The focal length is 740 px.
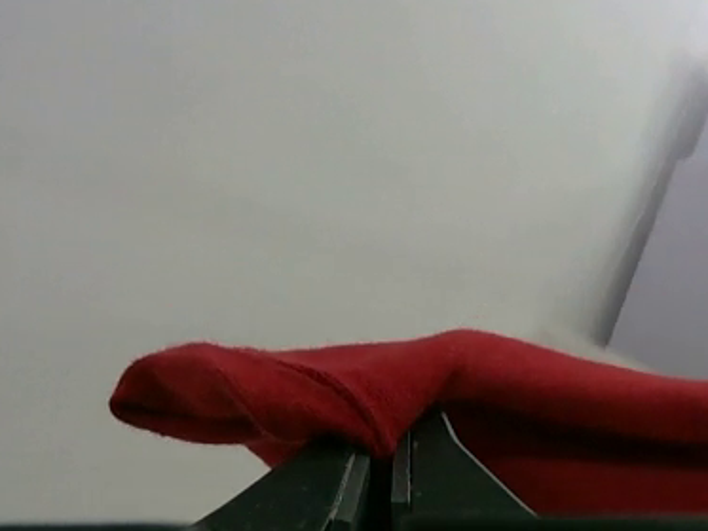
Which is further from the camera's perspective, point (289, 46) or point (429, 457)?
point (289, 46)

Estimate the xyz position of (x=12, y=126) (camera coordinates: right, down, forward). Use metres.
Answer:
(-0.294, -0.119, 0.677)

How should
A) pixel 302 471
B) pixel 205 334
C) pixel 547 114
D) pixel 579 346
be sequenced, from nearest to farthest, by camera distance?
pixel 302 471, pixel 205 334, pixel 547 114, pixel 579 346

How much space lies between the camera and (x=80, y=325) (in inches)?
30.14

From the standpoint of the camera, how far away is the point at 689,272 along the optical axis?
3.837 ft

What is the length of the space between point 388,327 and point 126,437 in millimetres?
346

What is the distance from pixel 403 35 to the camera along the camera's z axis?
86.5 cm

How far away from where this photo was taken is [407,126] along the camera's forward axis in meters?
0.901

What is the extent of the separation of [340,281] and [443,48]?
1.003 feet

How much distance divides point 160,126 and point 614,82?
67.7 centimetres

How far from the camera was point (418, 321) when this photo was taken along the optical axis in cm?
99.9

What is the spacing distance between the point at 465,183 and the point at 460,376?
2.744 ft

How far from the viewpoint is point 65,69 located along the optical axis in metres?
0.686

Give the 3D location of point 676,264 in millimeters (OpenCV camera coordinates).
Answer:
(535, -2, 1191)

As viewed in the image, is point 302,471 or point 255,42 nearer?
point 302,471

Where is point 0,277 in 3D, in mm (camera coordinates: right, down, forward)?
(-326, 13, 716)

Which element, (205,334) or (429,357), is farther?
(205,334)

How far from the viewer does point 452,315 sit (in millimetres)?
1034

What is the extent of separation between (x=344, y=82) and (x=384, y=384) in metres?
0.741

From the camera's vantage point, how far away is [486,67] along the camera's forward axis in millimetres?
944

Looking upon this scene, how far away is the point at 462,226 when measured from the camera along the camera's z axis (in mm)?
995

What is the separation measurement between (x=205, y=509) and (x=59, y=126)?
0.488 m

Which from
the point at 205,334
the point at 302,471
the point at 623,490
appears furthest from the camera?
the point at 205,334
